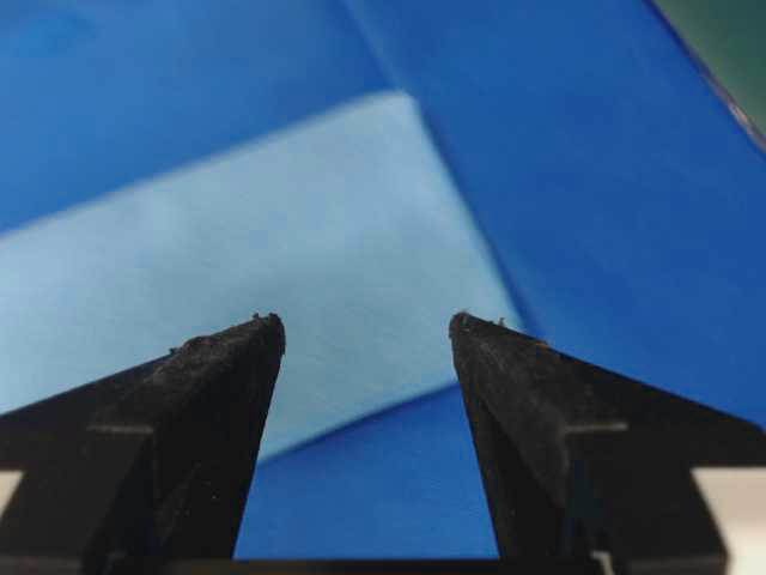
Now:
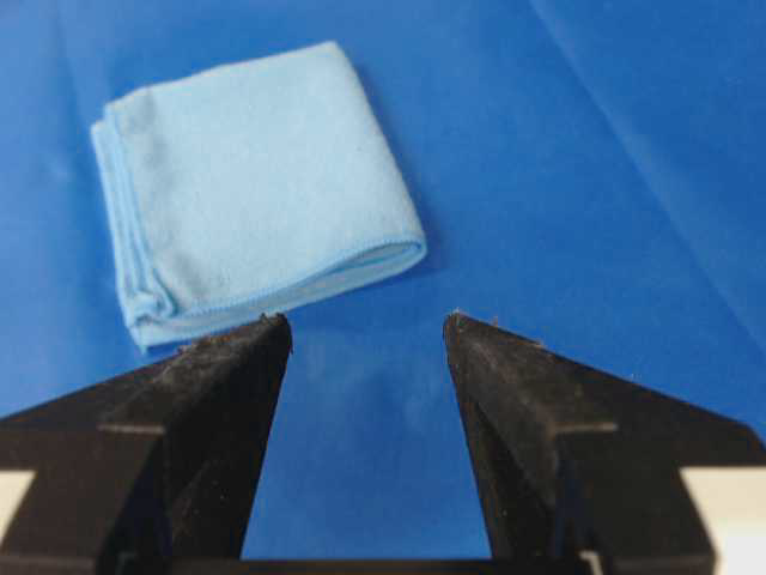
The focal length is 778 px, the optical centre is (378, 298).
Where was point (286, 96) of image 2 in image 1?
[123, 258]
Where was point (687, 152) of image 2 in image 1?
[600, 292]
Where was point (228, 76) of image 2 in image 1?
[49, 235]
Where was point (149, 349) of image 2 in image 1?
out of view
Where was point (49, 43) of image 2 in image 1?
out of view
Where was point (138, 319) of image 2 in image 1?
out of view
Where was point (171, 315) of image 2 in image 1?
out of view
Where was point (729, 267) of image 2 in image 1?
hidden
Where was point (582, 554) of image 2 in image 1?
on the gripper
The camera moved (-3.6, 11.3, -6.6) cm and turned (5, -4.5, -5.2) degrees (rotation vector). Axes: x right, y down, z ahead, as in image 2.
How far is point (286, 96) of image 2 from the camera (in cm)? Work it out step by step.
In image 1: (123, 258)
Lens distortion: small
Corrected for the turn = (123, 258) rotated by (-5, 4.5, 5.2) degrees = (191, 306)
Shift in y = 306 - 96 = 210 px
Pixels from centre = 306 - 298 = 8 px
Depth = (focal length * move down - pixels from centre * move ahead) / shift = (778 * 11.3 - 8 * (-6.6)) / 210 = (8791.4 - (-52.8)) / 210 = 8844.2 / 210 = 42.1 cm
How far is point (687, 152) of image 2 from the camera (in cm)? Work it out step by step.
In image 1: (600, 292)
Lens distortion: small
Corrected for the turn = (600, 292) rotated by (-5, 4.5, 5.2) degrees = (665, 384)
Shift in y = 384 - 152 = 232 px
Pixels from centre = 384 - 298 = 86 px
Depth = (focal length * move down - pixels from centre * move ahead) / shift = (778 * 11.3 - 86 * (-6.6)) / 232 = (8791.4 - (-567.6)) / 232 = 9359 / 232 = 40.3 cm
